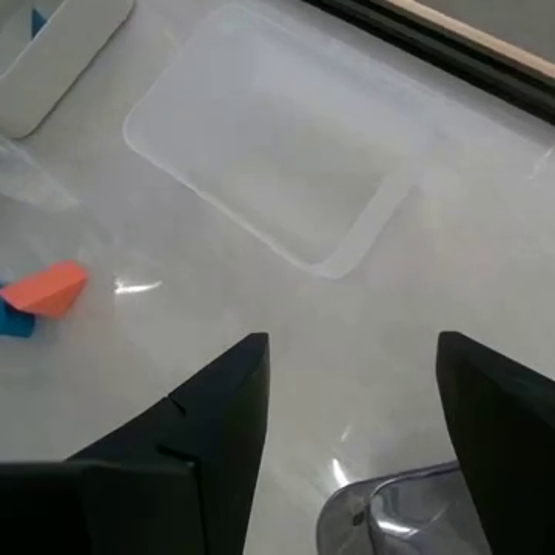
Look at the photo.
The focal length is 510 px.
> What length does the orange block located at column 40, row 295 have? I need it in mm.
55 millimetres
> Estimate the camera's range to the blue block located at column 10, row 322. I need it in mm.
380 millimetres
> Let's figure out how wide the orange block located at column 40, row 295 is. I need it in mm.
36 millimetres
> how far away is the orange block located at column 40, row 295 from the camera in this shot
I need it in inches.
14.6 inches
